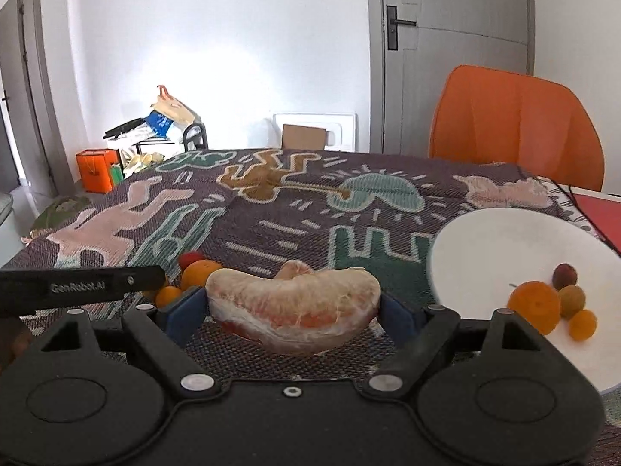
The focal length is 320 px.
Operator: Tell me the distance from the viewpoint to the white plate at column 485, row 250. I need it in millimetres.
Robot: The depth is 238 millimetres.
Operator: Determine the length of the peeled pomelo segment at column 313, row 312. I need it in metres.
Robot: Around 0.067 metres long.
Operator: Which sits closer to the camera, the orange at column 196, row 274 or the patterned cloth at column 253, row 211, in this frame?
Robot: The closer one is the orange.
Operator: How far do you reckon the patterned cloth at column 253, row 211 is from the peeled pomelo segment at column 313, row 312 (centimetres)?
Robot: Close to 24.6 centimetres.
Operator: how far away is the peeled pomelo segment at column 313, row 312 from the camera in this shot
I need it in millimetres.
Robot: Somewhere near 116 millimetres.
